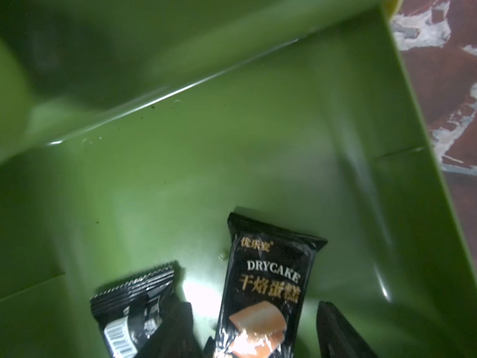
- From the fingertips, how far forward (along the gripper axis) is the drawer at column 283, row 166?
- About 5.7 centimeters.
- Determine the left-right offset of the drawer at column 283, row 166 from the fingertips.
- 1.7 centimeters to the right.
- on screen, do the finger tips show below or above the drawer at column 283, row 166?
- Below.
